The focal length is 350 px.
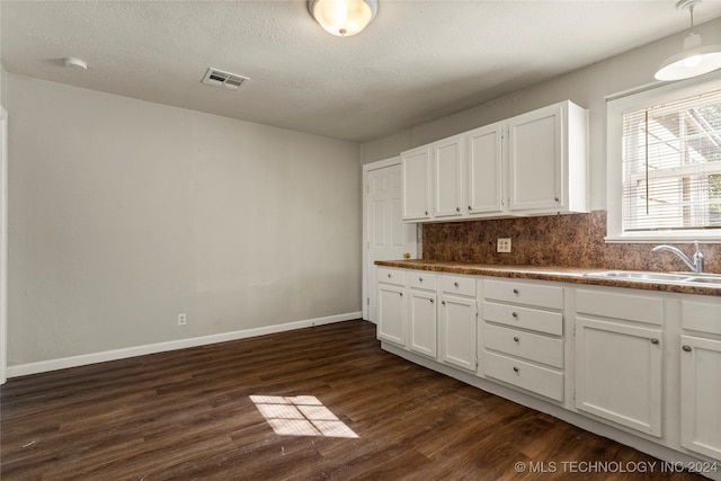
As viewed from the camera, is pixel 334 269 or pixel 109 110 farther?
pixel 334 269

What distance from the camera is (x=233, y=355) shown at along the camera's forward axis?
3441mm

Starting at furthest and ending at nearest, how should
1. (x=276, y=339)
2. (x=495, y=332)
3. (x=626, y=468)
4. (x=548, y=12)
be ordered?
(x=276, y=339)
(x=495, y=332)
(x=548, y=12)
(x=626, y=468)

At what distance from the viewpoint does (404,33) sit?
2326 mm

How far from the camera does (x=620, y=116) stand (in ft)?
8.36

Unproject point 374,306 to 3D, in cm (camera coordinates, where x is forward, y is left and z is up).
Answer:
(477, -19, -90)

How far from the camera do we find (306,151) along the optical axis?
179 inches

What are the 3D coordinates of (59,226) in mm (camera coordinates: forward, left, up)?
(3092, 2644, 119)

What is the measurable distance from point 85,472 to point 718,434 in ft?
9.87

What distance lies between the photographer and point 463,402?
2449mm

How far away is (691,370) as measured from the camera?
1.69 metres

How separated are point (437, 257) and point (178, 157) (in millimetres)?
2934

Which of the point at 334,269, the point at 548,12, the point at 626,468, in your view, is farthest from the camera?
the point at 334,269

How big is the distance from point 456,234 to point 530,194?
1057mm

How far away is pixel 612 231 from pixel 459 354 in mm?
1437

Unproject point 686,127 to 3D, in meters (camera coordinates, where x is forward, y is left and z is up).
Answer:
(2.30, -2.13, 0.73)

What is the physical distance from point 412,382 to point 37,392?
282 cm

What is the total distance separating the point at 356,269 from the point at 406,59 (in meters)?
2.95

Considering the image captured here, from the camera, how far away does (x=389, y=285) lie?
3.49 m

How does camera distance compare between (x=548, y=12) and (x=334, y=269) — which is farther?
(x=334, y=269)

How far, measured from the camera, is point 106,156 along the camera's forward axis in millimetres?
3303

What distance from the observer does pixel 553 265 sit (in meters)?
2.84

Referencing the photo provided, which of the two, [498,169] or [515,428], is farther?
[498,169]
